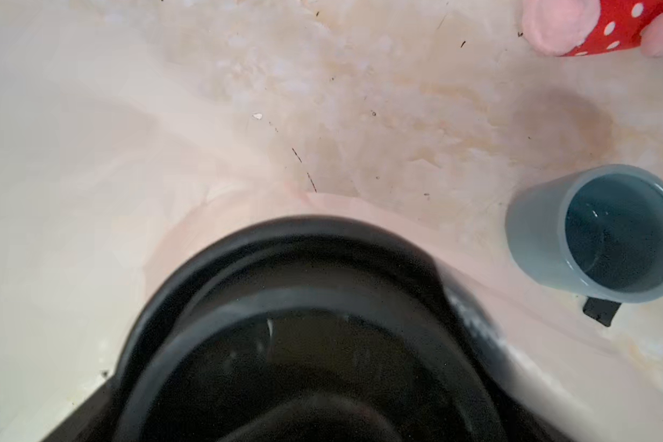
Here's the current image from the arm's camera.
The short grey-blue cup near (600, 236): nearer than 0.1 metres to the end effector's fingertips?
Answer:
No
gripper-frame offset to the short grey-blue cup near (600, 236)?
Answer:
Right 0.218 metres; down 0.061 metres; forward 0.165 metres
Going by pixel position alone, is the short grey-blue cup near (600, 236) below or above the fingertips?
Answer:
Above
